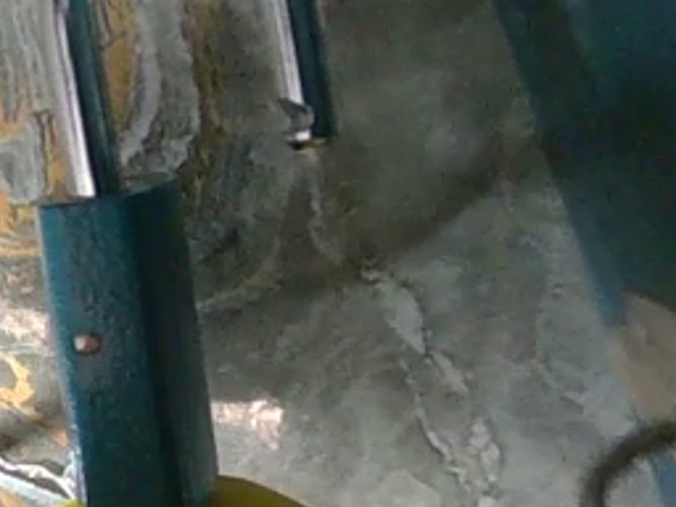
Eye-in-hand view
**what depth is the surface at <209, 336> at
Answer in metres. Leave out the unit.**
0.106

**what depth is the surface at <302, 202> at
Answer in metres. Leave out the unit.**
0.100

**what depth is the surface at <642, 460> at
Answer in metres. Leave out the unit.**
0.116

